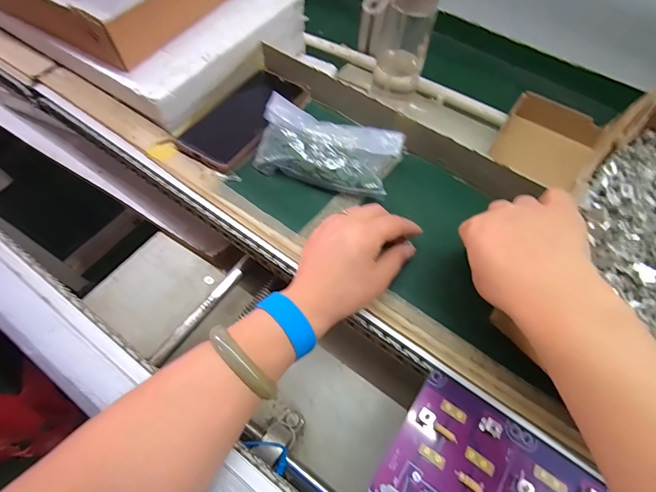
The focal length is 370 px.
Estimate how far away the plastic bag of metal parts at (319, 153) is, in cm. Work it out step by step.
Edge pixels: (262, 115), (400, 159)
Real span ≈ 15.6 cm
Apparent span = sqrt((400 - 262)^2 + (159 - 115)^2) = 145 px
Distance from the camera = focal length * real span / apparent span = 370 * 15.6 / 145 = 39.8 cm
